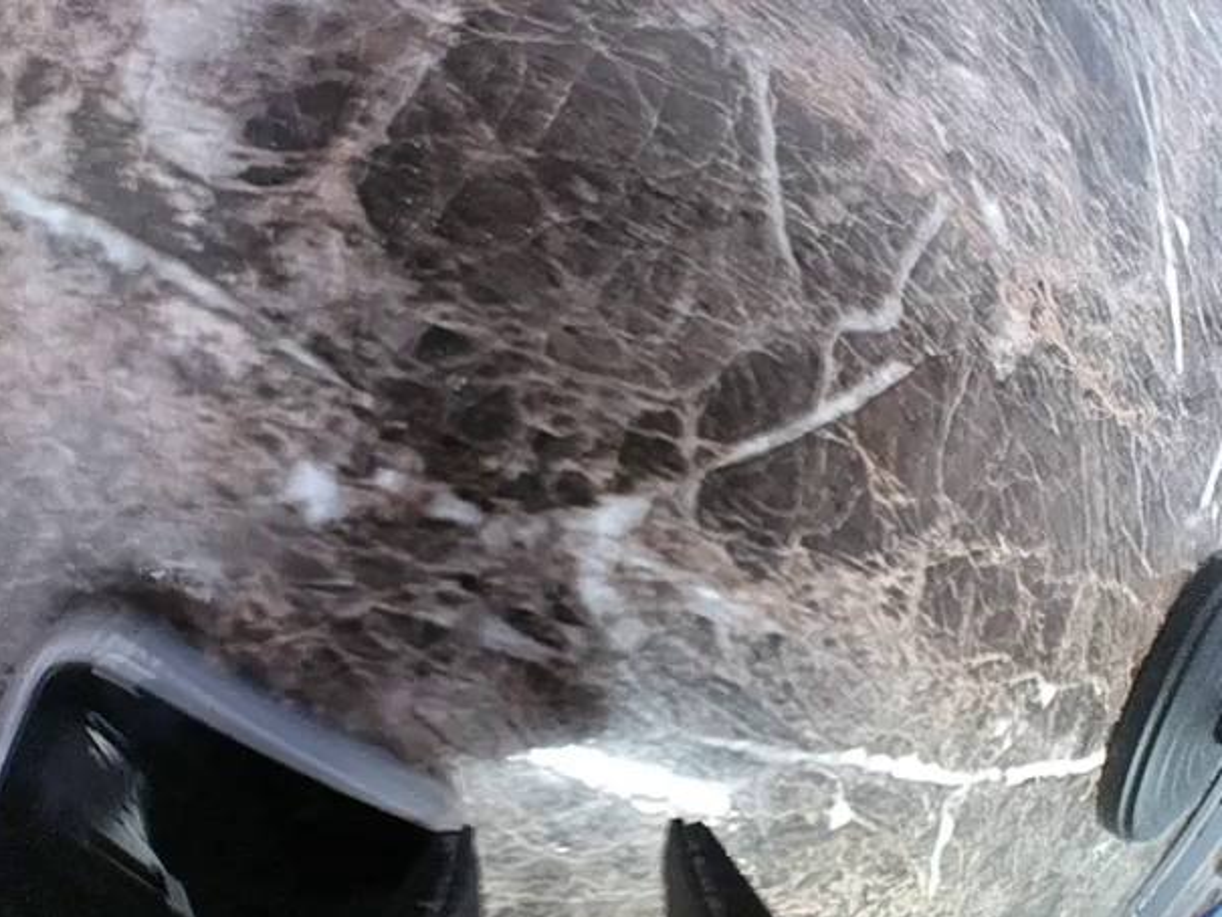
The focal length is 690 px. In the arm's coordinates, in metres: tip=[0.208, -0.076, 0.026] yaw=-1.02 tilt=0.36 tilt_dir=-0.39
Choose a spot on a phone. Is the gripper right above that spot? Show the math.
Phone: at (172, 829)
Going straight down, the gripper lands at: (543, 789)
Offset right in the image ≈ -0.062 m
Offset up in the image ≈ 0.003 m
Image right, in the arm's axes = (cos(yaw), sin(yaw)) = (cos(-1.02), sin(-1.02)) = (0.523, -0.852)
Image up, in the arm's axes = (-sin(yaw), cos(yaw)) = (0.852, 0.523)
Move = offset right × image right + offset up × image up = -0.062 × (0.523, -0.852) + 0.003 × (0.852, 0.523) = (-0.030, 0.054) m
Goal = tip + move = (0.208, -0.076) + (-0.030, 0.054) = (0.178, -0.022) m
Distance to move = √((-0.030)² + 0.054²) = 0.062 m
Lined up (within 0.02 m)? 0.062 ≥ 0.02, so no
